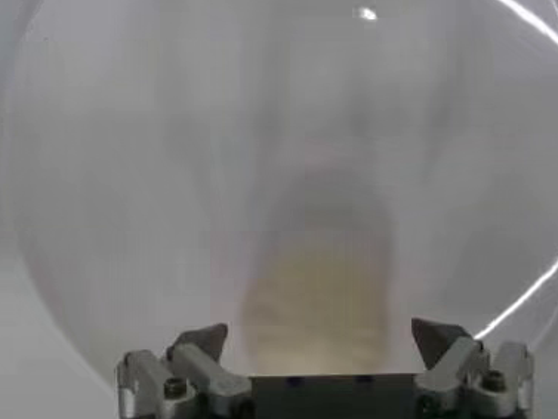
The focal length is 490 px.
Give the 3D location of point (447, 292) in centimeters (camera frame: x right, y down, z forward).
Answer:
(9.8, 4.8, 27.5)

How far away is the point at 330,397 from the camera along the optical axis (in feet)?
0.48

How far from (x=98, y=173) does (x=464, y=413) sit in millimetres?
218

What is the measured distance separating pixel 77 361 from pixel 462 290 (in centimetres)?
22.1

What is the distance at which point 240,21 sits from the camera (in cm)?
27.7

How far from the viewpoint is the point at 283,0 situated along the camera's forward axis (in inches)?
10.91

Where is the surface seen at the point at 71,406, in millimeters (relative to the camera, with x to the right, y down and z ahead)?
(-115, 110, 273)

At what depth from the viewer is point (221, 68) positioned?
0.28 metres

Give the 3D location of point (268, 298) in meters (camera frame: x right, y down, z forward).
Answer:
(-0.005, 0.050, 0.274)

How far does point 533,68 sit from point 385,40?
8.5 cm

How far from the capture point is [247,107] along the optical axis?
278mm

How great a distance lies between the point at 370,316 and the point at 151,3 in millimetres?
209

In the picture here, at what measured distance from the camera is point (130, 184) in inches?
10.83

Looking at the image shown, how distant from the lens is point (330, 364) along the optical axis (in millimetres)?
273

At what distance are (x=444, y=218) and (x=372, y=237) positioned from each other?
0.143ft

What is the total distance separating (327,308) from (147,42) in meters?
0.18

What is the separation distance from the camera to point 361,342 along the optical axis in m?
0.27

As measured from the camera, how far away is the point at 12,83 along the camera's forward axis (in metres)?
0.26
